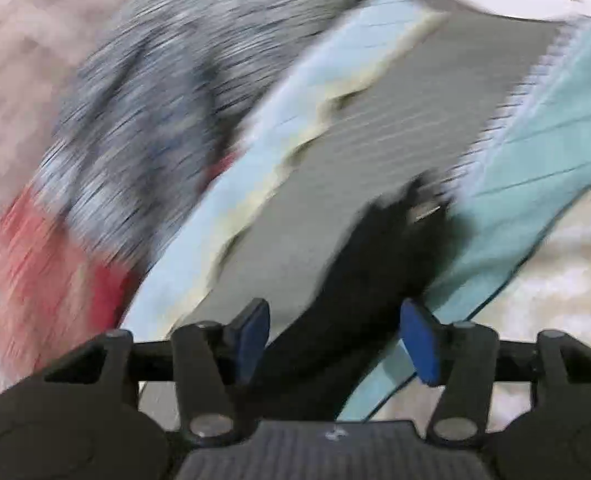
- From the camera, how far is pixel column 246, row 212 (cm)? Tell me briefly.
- About 39.1 cm from the camera.
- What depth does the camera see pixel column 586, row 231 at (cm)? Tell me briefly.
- It's about 16.9 cm away.
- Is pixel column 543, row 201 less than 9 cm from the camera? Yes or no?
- no
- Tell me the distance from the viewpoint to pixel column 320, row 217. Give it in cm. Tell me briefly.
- It's roughly 31.9 cm from the lens.
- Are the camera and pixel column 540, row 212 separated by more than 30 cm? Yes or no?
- no
